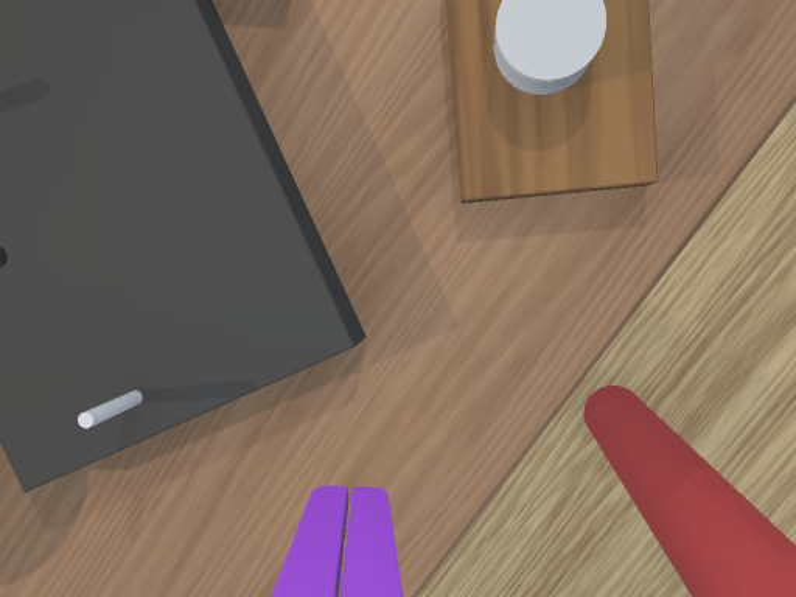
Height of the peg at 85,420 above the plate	1 inch
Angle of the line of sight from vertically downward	9 deg
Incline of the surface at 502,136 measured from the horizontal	0 deg
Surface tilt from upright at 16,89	90 deg
